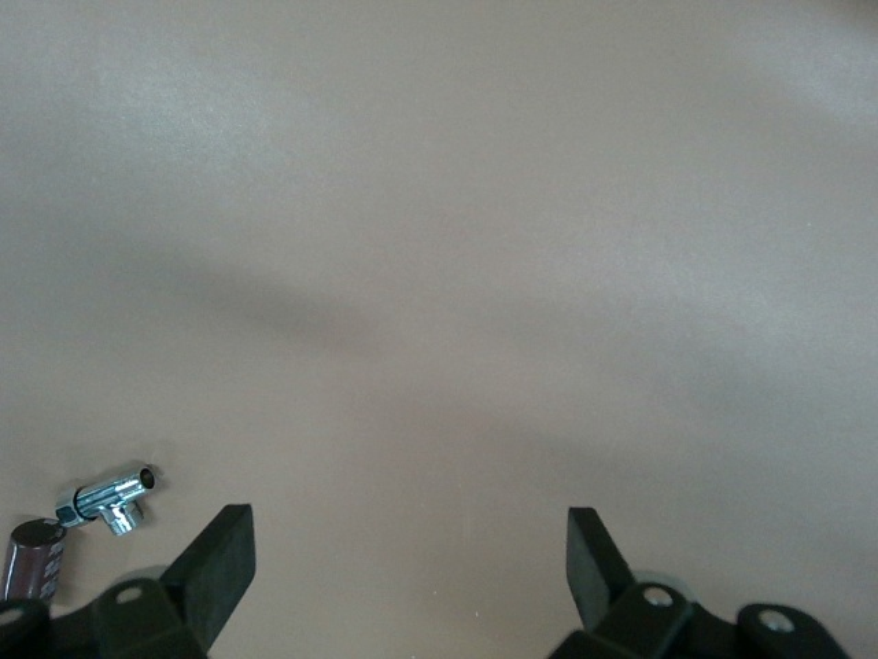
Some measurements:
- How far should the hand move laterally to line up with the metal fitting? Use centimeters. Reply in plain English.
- Roughly 20.6 cm to the left.
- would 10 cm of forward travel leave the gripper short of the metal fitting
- yep
